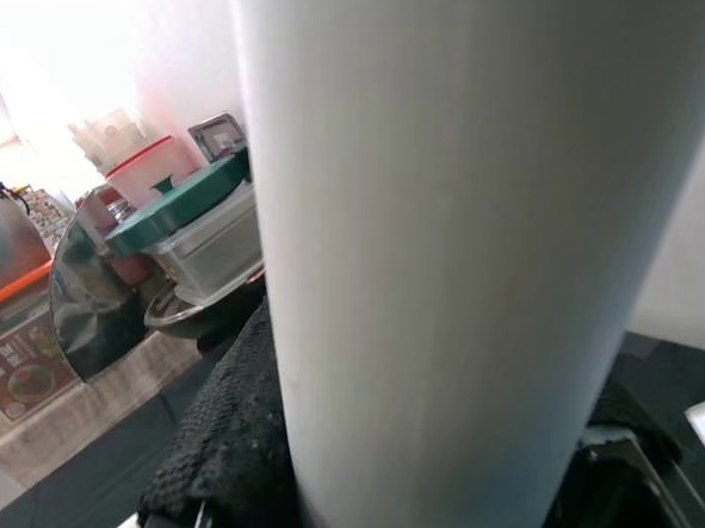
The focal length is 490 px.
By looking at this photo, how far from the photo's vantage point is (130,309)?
1.019 meters

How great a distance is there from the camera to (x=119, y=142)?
43.71 inches

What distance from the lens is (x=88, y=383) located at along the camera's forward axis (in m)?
0.938

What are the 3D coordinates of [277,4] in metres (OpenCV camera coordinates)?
(-0.007, -0.025, 0.046)

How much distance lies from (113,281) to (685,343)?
988 millimetres

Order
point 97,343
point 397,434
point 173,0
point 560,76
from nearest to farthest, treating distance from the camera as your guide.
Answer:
point 560,76, point 397,434, point 173,0, point 97,343

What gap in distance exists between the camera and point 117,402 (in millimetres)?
956

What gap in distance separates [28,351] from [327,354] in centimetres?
106.5

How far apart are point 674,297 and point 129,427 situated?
29.61 inches

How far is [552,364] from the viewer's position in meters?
0.057

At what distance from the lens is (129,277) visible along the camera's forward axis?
102.9 cm

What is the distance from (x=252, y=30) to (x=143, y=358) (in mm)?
1044

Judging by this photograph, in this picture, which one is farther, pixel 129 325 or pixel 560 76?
pixel 129 325

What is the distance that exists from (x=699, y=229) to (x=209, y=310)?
696mm

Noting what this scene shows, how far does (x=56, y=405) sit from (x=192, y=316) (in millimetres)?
344

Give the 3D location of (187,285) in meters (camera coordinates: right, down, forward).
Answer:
(-0.291, 0.037, 0.857)

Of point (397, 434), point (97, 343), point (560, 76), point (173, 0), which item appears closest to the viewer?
point (560, 76)

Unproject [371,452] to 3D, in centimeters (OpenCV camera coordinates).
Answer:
(0.2, 2.5, 6.5)

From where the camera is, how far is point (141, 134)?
1142 mm

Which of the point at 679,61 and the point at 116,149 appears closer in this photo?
the point at 679,61

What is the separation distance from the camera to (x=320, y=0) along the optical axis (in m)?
0.043

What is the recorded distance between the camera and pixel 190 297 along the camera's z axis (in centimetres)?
86.4

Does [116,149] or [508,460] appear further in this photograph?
[116,149]
